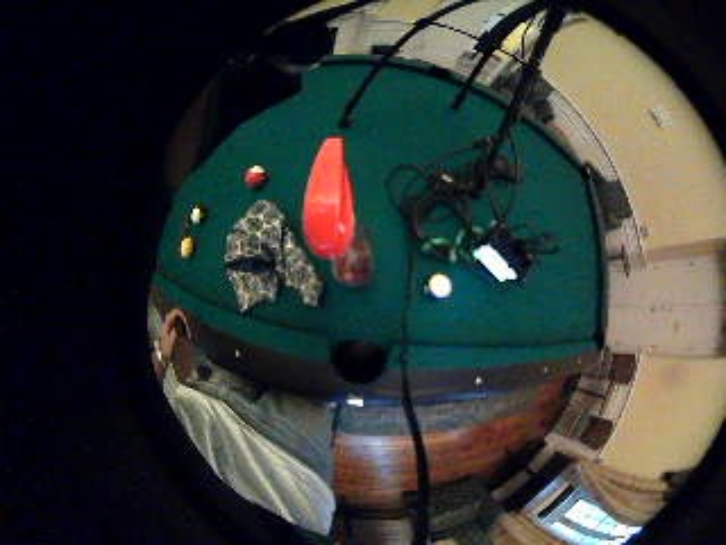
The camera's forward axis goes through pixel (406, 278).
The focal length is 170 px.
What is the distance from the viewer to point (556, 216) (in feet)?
1.722

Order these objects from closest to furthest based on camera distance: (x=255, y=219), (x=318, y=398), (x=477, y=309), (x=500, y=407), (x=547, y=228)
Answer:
(x=255, y=219) → (x=318, y=398) → (x=477, y=309) → (x=547, y=228) → (x=500, y=407)

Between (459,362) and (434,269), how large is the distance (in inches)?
8.69

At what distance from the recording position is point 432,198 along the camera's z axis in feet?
1.288

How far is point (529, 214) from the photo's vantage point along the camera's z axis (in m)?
0.493

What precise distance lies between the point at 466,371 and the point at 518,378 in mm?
188

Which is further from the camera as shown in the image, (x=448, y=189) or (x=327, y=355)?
(x=448, y=189)

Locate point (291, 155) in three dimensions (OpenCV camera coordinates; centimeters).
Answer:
(-32.8, -35.0, 35.2)

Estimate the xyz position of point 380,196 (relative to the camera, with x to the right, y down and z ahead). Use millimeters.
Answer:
(-66, -200, 391)

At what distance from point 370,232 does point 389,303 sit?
0.164 metres

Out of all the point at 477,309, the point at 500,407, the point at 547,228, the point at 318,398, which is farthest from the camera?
the point at 500,407

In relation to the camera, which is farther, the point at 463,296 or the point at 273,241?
the point at 463,296

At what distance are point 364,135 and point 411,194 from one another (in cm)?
25.2

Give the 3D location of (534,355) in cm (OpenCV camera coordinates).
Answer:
(36.9, 22.3, 39.5)

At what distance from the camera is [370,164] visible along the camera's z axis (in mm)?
395

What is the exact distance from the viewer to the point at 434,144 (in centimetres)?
44.2

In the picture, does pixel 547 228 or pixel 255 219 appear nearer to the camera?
pixel 255 219

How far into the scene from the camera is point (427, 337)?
0.379 metres

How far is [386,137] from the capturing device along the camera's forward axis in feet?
1.354

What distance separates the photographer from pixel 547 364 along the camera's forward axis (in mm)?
406

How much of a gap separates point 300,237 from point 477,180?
1.509 feet

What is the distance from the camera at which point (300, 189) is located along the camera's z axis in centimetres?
35.3

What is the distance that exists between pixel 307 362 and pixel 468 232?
1.588 feet
